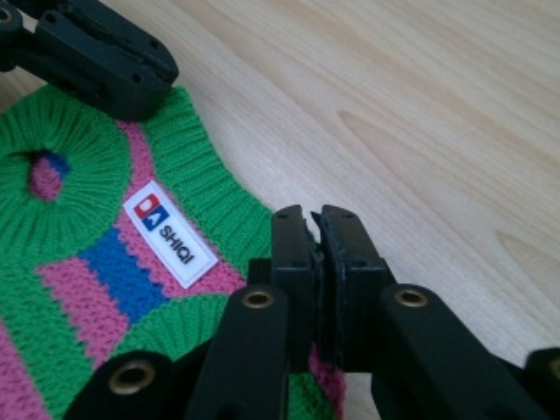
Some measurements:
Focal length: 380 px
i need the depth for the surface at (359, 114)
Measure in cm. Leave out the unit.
16.1
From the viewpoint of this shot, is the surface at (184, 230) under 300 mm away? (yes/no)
yes
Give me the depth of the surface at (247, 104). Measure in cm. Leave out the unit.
16.9
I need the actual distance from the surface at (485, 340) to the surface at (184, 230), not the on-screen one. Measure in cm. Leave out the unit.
9.8
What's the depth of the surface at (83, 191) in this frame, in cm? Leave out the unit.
13.2
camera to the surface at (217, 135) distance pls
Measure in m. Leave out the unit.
0.161
